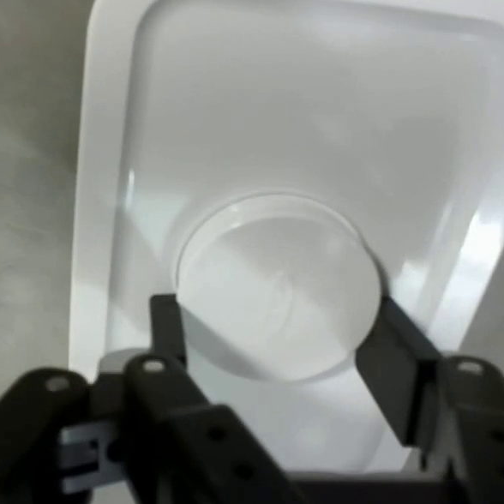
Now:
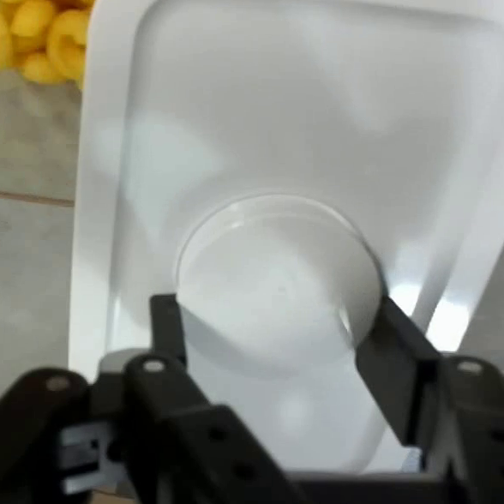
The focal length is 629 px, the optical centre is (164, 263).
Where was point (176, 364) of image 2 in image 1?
on the gripper
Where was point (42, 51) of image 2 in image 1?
hidden
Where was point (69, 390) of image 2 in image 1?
on the gripper
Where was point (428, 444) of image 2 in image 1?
on the gripper
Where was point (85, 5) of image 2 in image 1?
hidden
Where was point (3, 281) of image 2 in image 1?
hidden
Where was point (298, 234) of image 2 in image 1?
moved
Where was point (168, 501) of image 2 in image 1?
on the gripper
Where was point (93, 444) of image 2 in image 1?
on the gripper
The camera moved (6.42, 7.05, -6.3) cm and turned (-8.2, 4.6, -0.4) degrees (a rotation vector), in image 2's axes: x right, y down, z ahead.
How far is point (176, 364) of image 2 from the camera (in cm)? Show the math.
In image 1: it moves with the camera, so can't triangulate
Depth by eye: about 12.5 cm
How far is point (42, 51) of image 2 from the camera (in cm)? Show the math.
In image 1: hidden, so can't triangulate
Depth by eye: about 37.2 cm
